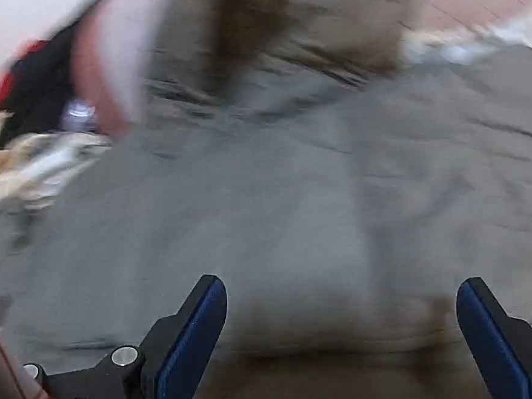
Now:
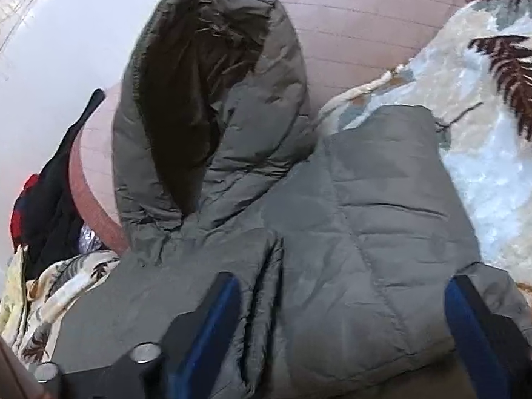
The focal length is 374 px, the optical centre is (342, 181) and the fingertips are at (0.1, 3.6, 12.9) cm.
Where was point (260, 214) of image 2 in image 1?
[338, 114]
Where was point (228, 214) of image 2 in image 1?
[283, 112]
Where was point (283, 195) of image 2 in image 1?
[373, 104]
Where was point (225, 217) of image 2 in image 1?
[279, 114]
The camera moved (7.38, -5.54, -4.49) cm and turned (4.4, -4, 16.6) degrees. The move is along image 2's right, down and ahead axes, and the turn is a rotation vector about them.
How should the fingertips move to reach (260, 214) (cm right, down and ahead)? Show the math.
Same point in image 1: (338, 114)
Lens distortion: small
With the camera's turn undone = (338, 114) rotated by (-4.4, 4, -16.6) degrees = (349, 143)
Shift in x = 349 - 260 = 89 px
Pixels from centre = 349 - 342 = 7 px
Depth = (focal length × move right - pixels from centre × move ahead) / shift = (374 × 7.38 - 7 × (-4.49)) / 89 = (2760.12 - (-31.43)) / 89 = 2791.55 / 89 = 31.4 cm
Right of the camera = (x - centre x) × depth / focal length = (260 - 342) × 31.4 / 374 = -6.9 cm
Down from the camera = (y - centre y) × depth / focal length = (214 - 181) × 31.4 / 374 = 2.8 cm
From the fingertips = (right, down, depth) - fingertips = (-6.9, 2.8, 31.4) - (0.1, 3.6, 12.9) = (-7.0, -0.8, 18.5) cm
If I closed now, would that point be between the fingertips? no
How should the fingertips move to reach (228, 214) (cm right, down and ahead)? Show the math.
Same point in image 1: (283, 112)
Lens distortion: small
With the camera's turn undone = (283, 112) rotated by (-4.4, 4, -16.6) degrees = (297, 157)
Shift in x = 297 - 228 = 69 px
Pixels from centre = 297 - 342 = -45 px
Depth = (focal length × move right - pixels from centre × move ahead) / shift = (374 × 7.38 - (-45) × (-4.49)) / 69 = (2760.12 - 202.05) / 69 = 2558.07 / 69 = 37.1 cm
Right of the camera ≈ -11.7 cm
Down from the camera ≈ 3.4 cm
From the fingertips = (right, down, depth) - fingertips = (-11.7, 3.4, 37.1) - (0.1, 3.6, 12.9) = (-11.8, -0.2, 24.2) cm
If I closed now, would that point be between the fingertips? no
